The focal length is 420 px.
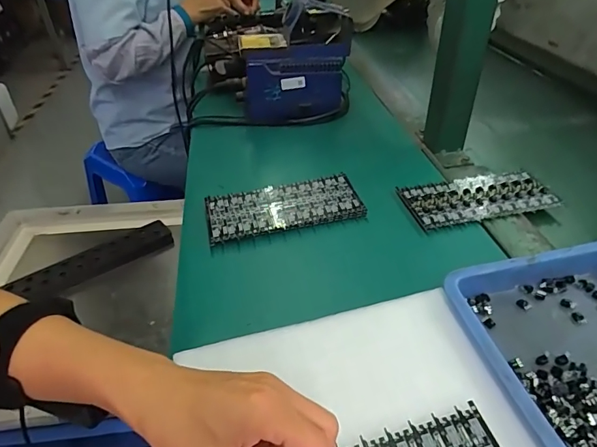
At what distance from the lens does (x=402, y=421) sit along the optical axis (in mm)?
261

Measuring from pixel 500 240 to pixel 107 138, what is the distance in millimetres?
948

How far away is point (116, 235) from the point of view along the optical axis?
0.754m

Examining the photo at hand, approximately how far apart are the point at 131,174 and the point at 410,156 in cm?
80.1

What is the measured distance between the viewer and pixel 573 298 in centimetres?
34.5

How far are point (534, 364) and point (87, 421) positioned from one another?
0.320 m

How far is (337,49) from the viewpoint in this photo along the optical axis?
2.139 feet

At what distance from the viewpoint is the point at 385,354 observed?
29.9 centimetres

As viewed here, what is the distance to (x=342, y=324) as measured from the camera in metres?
0.325

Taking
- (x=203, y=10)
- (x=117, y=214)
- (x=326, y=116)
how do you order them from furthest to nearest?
1. (x=203, y=10)
2. (x=117, y=214)
3. (x=326, y=116)

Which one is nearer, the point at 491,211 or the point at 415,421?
the point at 415,421

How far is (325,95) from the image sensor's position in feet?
2.076

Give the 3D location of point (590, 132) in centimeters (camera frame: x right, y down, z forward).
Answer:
(43.6, -13.6, 62.5)

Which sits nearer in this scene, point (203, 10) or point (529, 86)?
point (529, 86)

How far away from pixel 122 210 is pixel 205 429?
0.659 metres

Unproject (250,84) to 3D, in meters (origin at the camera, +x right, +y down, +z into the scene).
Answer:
(-0.070, -0.206, 0.628)

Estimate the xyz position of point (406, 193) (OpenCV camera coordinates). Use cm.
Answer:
(12.2, -3.3, 47.4)

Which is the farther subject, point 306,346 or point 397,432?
point 306,346

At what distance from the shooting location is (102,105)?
102.4cm

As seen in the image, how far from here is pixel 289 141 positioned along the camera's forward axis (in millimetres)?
616

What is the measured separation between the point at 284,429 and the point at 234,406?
2.7 cm

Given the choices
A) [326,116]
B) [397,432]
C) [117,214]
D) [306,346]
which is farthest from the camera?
[117,214]

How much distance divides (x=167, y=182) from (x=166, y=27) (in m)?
0.362
